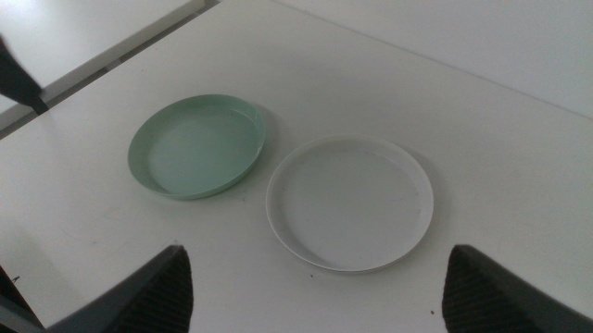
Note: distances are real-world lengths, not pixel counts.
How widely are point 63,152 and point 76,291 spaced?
0.240 m

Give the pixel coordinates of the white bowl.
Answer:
[350,201]

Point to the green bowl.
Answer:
(197, 146)

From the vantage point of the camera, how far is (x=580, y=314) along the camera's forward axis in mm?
81

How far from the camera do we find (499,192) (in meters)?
0.486

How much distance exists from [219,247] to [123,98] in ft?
1.132

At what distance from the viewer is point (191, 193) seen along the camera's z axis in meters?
0.513

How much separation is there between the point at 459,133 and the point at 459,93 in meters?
0.084

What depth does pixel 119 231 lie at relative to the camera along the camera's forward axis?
1.655ft

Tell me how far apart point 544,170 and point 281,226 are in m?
0.320

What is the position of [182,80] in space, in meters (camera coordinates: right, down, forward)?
(-0.180, -0.148, 0.699)

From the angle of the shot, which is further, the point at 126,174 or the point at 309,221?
the point at 126,174

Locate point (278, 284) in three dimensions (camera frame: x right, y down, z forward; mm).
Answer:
(-12, 121, 439)

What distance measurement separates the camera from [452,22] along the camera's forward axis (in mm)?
581

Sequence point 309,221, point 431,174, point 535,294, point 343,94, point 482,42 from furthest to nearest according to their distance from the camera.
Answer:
point 343,94, point 482,42, point 431,174, point 309,221, point 535,294

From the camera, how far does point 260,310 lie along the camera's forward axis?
42.2 centimetres

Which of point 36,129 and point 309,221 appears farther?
point 36,129

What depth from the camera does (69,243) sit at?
1.644 ft

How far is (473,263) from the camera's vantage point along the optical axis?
0.339ft
